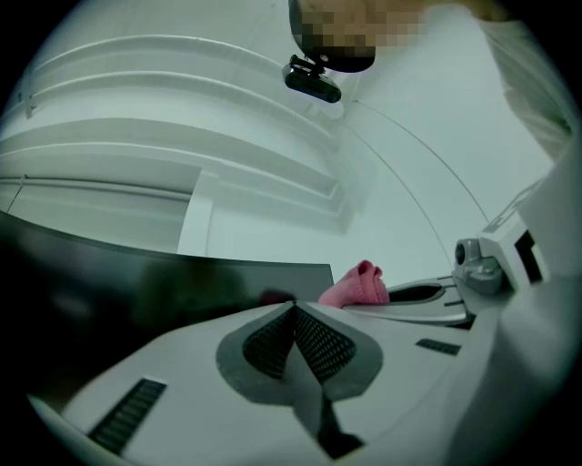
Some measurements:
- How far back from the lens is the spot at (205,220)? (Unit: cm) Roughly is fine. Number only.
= 46
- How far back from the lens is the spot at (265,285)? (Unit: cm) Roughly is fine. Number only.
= 17
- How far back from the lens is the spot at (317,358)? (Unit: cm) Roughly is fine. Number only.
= 7
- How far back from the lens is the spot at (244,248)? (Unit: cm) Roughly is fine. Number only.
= 56
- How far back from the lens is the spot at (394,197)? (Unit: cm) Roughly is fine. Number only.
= 75
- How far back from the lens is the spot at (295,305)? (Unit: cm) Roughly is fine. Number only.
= 10
